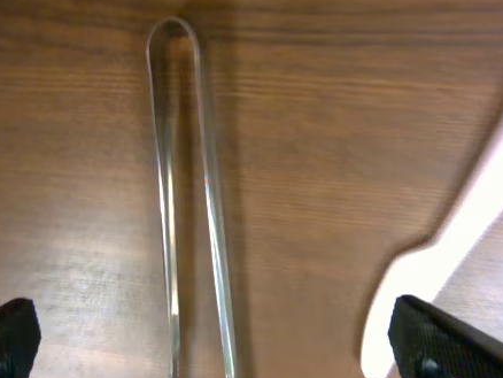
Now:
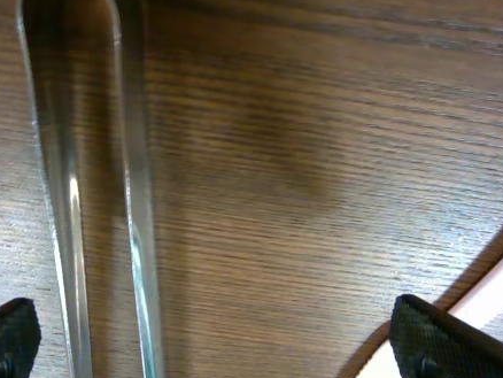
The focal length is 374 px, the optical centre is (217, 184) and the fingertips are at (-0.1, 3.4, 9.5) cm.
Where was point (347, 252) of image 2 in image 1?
[355, 193]
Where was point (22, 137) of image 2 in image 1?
[140, 127]
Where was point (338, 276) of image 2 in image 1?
[352, 214]
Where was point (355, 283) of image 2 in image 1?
[365, 219]
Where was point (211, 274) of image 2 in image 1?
[260, 216]
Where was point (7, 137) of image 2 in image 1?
[131, 128]
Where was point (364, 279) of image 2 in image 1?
[372, 215]
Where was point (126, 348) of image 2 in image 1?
[203, 282]
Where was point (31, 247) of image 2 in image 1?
[140, 202]
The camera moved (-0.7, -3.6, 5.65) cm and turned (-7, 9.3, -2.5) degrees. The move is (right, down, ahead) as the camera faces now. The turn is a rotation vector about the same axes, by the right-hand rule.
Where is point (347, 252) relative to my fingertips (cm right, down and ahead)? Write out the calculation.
In image 1: (355, 193)
Lens distortion: small
With the camera's turn undone = (355, 193) rotated by (7, -9.3, 2.5) degrees = (290, 152)
Shift in y = 152 - 252 = -100 px
Pixels from centre = 152 - 184 = -32 px
Depth = (focal length * move down - pixels from centre * move ahead) / shift = (374 * (-3.6) - (-32) * 5.65) / (-100) = (-1346.4 - (-180.8)) / (-100) = -1165.6 / (-100) = 11.7 cm
Right of the camera = (x - centre x) * depth / focal length = (347 - 217) * 11.7 / 374 = 4.1 cm
Down from the camera = (y - centre y) * depth / focal length = (252 - 184) * 11.7 / 374 = 2.1 cm
Offset = (right, down, depth) - fingertips = (4.1, 2.1, 11.7) - (-0.1, 3.4, 9.5) = (4.2, -1.3, 2.2) cm
Would the fingertips close on that exact spot? no
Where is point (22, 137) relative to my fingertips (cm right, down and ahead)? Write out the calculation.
In image 1: (140, 127)
Lens distortion: small
With the camera's turn undone = (140, 127) rotated by (7, -9.3, 2.5) degrees = (75, 70)
Shift in y = 70 - 137 = -67 px
Pixels from centre = 70 - 184 = -114 px
Depth = (focal length * move down - pixels from centre * move ahead) / shift = (374 * (-3.6) - (-114) * 5.65) / (-67) = (-1346.4 - (-644.1)) / (-67) = -702.3 / (-67) = 10.5 cm
Right of the camera = (x - centre x) * depth / focal length = (22 - 217) * 10.5 / 374 = -5.5 cm
Down from the camera = (y - centre y) * depth / focal length = (137 - 184) * 10.5 / 374 = -1.3 cm
Offset = (right, down, depth) - fingertips = (-5.5, -1.3, 10.5) - (-0.1, 3.4, 9.5) = (-5.4, -4.7, 1.0) cm
Would the fingertips close on that exact spot? no
